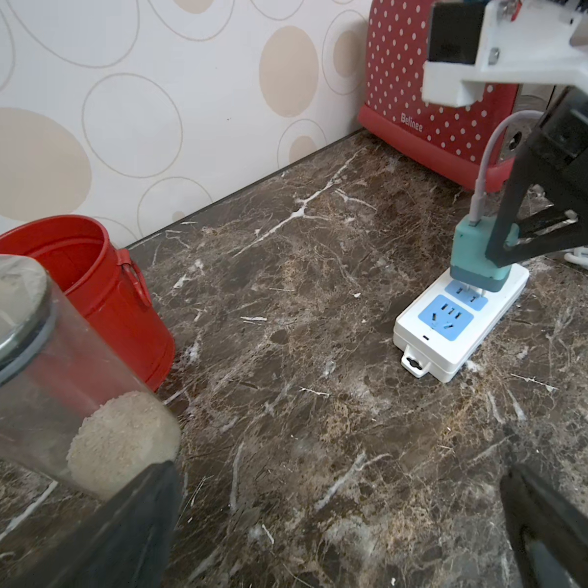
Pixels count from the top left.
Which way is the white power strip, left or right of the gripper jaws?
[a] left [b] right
b
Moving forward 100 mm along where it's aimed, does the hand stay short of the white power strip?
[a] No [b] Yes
b
